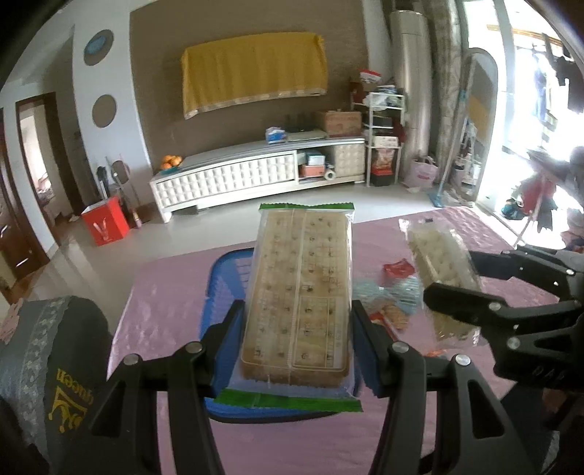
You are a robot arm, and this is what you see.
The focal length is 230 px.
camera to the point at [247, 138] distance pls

Around 1694 mm.

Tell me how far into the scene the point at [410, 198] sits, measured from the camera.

Around 1618 mm.

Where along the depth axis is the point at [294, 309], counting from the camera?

Around 112 mm.

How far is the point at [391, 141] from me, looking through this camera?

Around 1544 mm.

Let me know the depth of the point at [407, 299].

Around 383 mm.

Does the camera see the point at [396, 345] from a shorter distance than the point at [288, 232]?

Yes.

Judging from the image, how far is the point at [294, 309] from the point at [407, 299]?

Around 354 mm.

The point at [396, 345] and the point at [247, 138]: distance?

Around 1918 mm.

